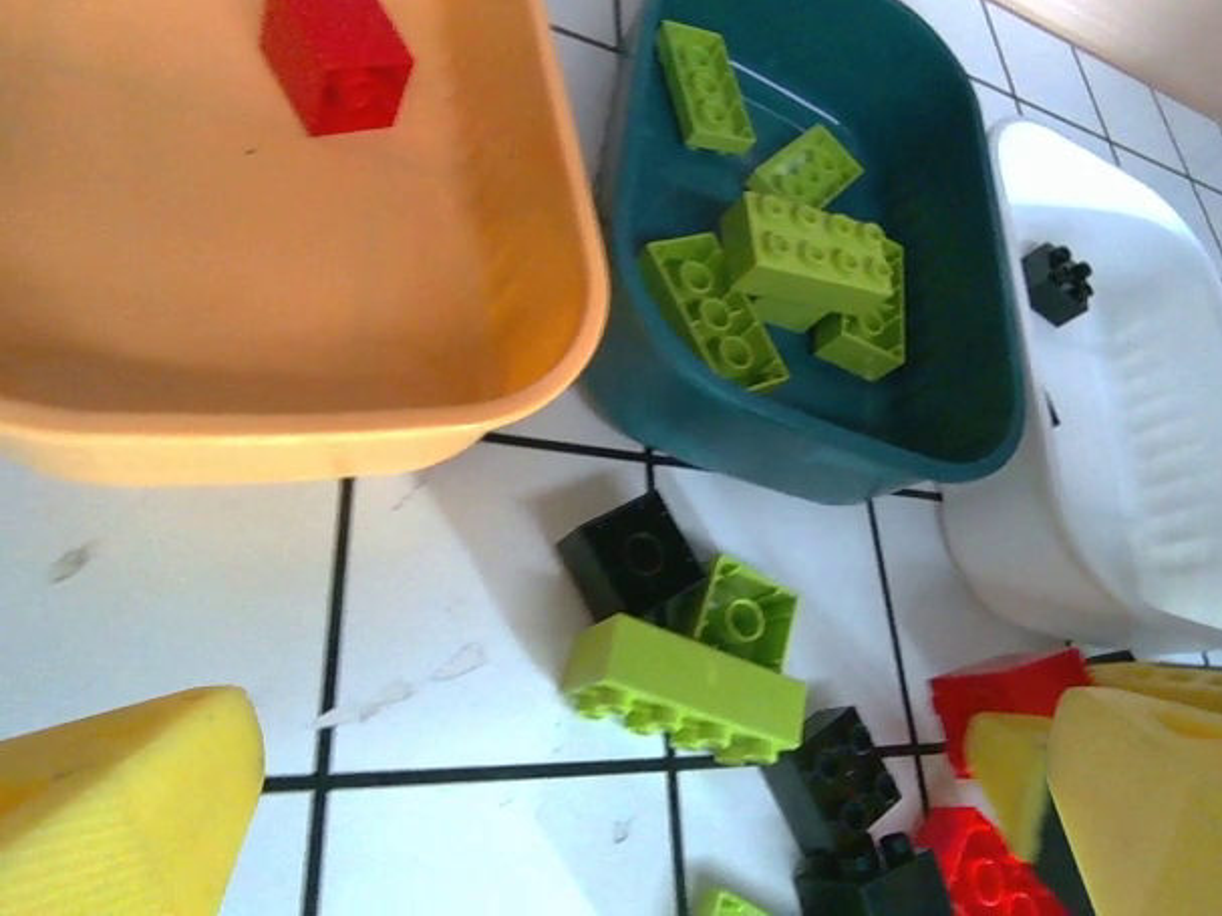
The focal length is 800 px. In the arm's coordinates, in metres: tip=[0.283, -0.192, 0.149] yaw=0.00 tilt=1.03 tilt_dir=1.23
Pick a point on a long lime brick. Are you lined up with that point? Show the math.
Long lime brick: at (637, 673)
Spot straight below the gripper: (387, 790)
Offset right in the picture ≈ 0.054 m
Offset up in the picture ≈ 0.029 m
Picture right, in the arm's axes = (cos(yaw), sin(yaw)) = (cos(0.00), sin(0.00)) = (1.000, 0.000)
Picture up, in the arm's axes = (-sin(yaw), cos(yaw)) = (0.000, 1.000)
Move = offset right * picture right + offset up * picture up = 0.054 * (1.000, 0.000) + 0.029 * (0.000, 1.000) = (0.054, 0.029) m
New position = tip + move = (0.283, -0.192) + (0.054, 0.029) = (0.337, -0.163) m
Distance to move = sqrt(0.054^2 + 0.029^2) = 0.061 m
Lined up (within 0.02 m)? 0.061 >= 0.02, so no
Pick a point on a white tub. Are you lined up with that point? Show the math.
White tub: at (1130, 528)
Spot straight below the gripper: (387, 790)
Offset right in the picture ≈ 0.339 m
Offset up in the picture ≈ 0.128 m
Picture right, in the arm's axes = (cos(yaw), sin(yaw)) = (cos(0.00), sin(0.00)) = (1.000, 0.000)
Picture up, in the arm's axes = (-sin(yaw), cos(yaw)) = (0.000, 1.000)
Move = offset right * picture right + offset up * picture up = 0.339 * (1.000, 0.000) + 0.128 * (0.000, 1.000) = (0.339, 0.128) m
New position = tip + move = (0.283, -0.192) + (0.339, 0.128) = (0.622, -0.064) m
Distance to move = sqrt(0.339^2 + 0.128^2) = 0.362 m
Lined up (within 0.02 m)? 0.362 >= 0.02, so no
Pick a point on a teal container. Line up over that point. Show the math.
Teal container: at (830, 51)
Spot straight below the gripper: (387, 790)
Offset right in the picture ≈ 0.149 m
Offset up in the picture ≈ 0.324 m
Picture right, in the arm's axes = (cos(yaw), sin(yaw)) = (cos(0.00), sin(0.00)) = (1.000, 0.000)
Picture up, in the arm's axes = (-sin(yaw), cos(yaw)) = (0.000, 1.000)
Move = offset right * picture right + offset up * picture up = 0.149 * (1.000, 0.000) + 0.324 * (0.000, 1.000) = (0.149, 0.324) m
New position = tip + move = (0.283, -0.192) + (0.149, 0.324) = (0.432, 0.132) m
Distance to move = sqrt(0.149^2 + 0.324^2) = 0.357 m
Lined up already (within 0.02 m)? 0.357 >= 0.02, so no
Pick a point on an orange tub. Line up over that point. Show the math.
Orange tub: at (244, 300)
Spot straight below the gripper: (387, 790)
Offset right in the picture ≈ -0.061 m
Offset up in the picture ≈ 0.130 m
Picture right, in the arm's axes = (cos(yaw), sin(yaw)) = (cos(0.00), sin(0.00)) = (1.000, 0.000)
Picture up, in the arm's axes = (-sin(yaw), cos(yaw)) = (0.000, 1.000)
Move = offset right * picture right + offset up * picture up = -0.061 * (1.000, 0.000) + 0.130 * (0.000, 1.000) = (-0.061, 0.130) m
New position = tip + move = (0.283, -0.192) + (-0.061, 0.130) = (0.222, -0.062) m
Distance to move = sqrt((-0.061)^2 + 0.130^2) = 0.144 m
Lined up already (within 0.02 m)? 0.144 >= 0.02, so no
